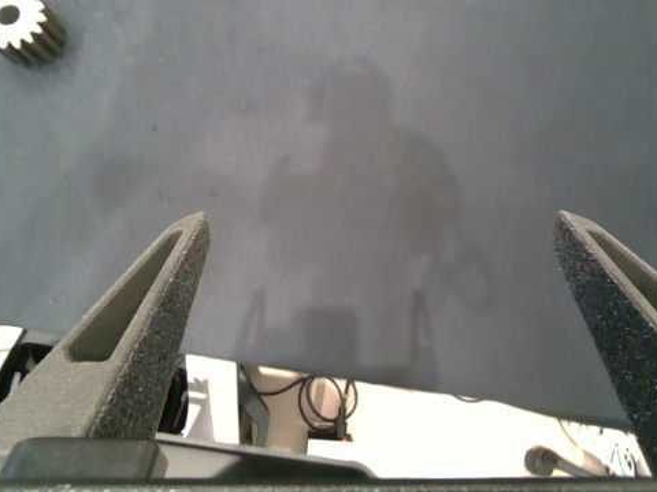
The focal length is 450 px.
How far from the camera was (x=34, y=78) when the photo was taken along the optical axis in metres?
0.30

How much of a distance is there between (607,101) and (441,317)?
202 millimetres

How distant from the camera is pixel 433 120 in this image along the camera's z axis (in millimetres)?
310

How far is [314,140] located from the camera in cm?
30.4

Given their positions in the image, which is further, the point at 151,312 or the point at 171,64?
the point at 171,64

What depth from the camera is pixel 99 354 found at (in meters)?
0.08

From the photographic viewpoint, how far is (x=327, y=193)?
301mm

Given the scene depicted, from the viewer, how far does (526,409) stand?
11.76 inches

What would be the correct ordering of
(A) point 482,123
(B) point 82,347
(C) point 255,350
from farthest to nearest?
(A) point 482,123 → (C) point 255,350 → (B) point 82,347

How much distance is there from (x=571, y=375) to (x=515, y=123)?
0.592 ft

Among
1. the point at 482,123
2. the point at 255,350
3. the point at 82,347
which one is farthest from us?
the point at 482,123

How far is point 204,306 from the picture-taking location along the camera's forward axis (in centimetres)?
28.9

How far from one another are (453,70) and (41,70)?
11.04 inches

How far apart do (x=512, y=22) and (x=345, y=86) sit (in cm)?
13.5

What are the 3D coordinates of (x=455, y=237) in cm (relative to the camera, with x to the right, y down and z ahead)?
(8.7, -0.6, 30.3)

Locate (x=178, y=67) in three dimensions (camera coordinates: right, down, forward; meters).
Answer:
(-0.101, -0.121, 0.303)

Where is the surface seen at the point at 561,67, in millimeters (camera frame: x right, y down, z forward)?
(171, -131, 319)

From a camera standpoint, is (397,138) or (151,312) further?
(397,138)

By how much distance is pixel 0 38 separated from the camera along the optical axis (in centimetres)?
27.4

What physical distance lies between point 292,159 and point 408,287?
0.12m

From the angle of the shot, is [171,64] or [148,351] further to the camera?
[171,64]

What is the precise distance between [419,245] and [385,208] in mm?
34

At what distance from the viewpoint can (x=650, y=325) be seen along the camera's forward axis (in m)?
0.08
